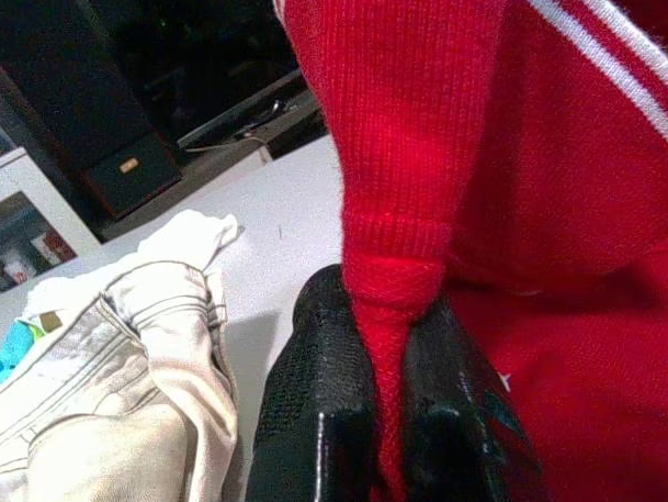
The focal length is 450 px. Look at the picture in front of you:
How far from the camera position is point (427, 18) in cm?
5.7

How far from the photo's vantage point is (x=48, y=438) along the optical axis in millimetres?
232

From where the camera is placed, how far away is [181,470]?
0.706 feet

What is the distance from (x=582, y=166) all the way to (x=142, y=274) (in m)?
0.253

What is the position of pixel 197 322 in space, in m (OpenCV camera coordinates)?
(-0.082, 0.043, 0.266)

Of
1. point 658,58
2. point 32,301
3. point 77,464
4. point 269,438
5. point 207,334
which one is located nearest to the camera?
point 269,438

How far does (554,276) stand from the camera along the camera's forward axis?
0.116 m

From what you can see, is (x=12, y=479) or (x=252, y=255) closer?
(x=12, y=479)

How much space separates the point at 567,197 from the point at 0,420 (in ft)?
1.183

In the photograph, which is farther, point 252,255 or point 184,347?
point 252,255

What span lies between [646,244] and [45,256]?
1.343 meters

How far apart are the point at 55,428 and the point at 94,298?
8.0 cm

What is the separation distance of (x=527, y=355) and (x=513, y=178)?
67mm

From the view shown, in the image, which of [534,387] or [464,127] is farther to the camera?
[534,387]

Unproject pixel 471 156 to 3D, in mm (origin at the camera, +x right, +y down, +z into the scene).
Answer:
(19, -13, 62)

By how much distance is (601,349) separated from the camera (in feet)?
0.450

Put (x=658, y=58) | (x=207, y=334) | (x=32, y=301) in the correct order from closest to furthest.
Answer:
(x=658, y=58)
(x=207, y=334)
(x=32, y=301)

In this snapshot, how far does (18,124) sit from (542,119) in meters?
1.344

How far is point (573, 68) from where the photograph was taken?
0.086 metres

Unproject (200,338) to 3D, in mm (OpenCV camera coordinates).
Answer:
(-79, 52, 261)

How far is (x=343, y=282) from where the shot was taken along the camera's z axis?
6.7 cm

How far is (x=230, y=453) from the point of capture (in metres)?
0.243

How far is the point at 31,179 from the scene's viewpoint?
1035 mm
